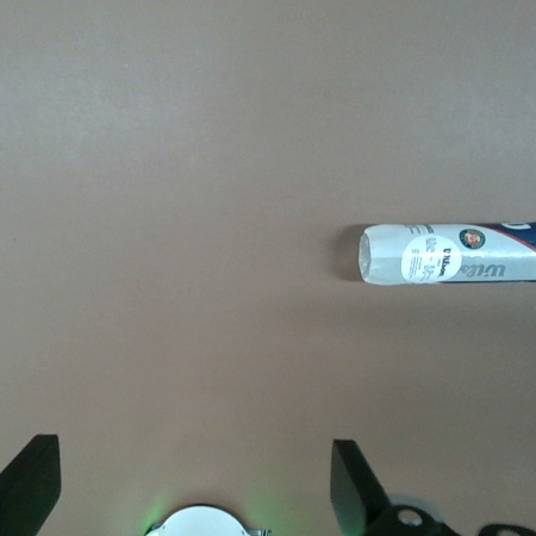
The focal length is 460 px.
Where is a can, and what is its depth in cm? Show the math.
Location: (492, 250)
Edges: (457, 224), (457, 283)
Size in the image = 283 - 224 = 59 px
Physical size ~ 7.0 cm
Distance = focal length * physical size / size in the image = 460 * 7.0 / 59 = 54.6 cm
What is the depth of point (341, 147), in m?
0.579
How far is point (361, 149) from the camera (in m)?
0.579
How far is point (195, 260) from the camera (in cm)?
62.5
